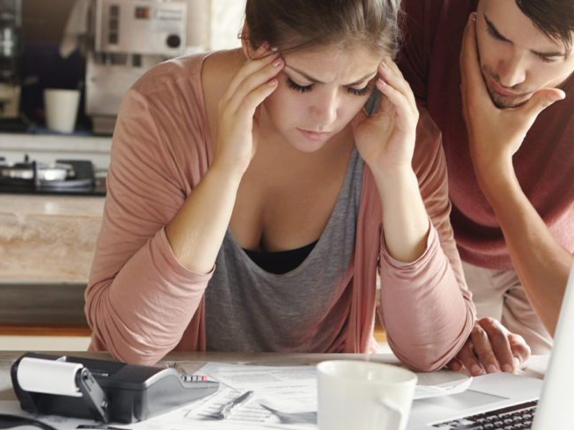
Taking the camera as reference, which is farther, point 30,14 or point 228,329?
point 30,14

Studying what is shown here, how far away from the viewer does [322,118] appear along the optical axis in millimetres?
1235

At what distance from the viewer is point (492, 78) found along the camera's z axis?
153 centimetres

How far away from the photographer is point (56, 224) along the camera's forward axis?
224 centimetres

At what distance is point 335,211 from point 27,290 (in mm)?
1566

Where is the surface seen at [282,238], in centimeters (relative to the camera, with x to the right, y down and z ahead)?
(-1, 3, 145)

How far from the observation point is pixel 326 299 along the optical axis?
56.1 inches

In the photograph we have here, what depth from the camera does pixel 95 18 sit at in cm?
365

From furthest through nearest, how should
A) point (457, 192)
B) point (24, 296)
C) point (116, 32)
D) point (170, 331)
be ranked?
point (116, 32) > point (24, 296) > point (457, 192) > point (170, 331)

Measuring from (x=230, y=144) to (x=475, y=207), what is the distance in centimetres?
68

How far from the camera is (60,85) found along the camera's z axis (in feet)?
13.9

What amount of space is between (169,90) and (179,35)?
7.63 ft

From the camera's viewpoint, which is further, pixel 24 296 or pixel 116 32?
pixel 116 32

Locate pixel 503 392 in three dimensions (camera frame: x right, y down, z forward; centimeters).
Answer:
(25, 21, 115)

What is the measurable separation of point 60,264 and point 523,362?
128 cm

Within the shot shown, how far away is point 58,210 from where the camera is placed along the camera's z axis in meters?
2.28

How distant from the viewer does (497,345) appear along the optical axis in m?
1.30

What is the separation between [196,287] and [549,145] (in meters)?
0.79

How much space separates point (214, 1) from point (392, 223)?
2.82 metres

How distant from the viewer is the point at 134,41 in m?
3.61

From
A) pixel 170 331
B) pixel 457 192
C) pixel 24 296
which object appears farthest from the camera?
pixel 24 296

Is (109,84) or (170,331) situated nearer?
(170,331)

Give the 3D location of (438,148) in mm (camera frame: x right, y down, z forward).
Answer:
(224, -98, 1449)
